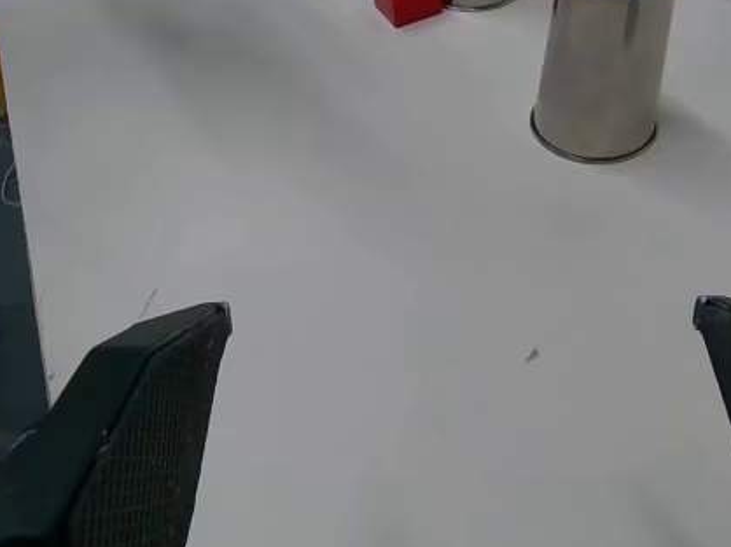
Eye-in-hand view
Operator: What depth does the camera see point (551,210) at?
Robot: 0.295 meters
Operator: Can you tell how far point (259,76) is from the camera?
Robot: 0.380 meters
Operator: What's the distance from my viewpoint to point (623,28)?
Robot: 0.264 meters
Operator: For this image, is the camera closer to point (146,21) or not, when compared with point (156,327)?
Robot: nope
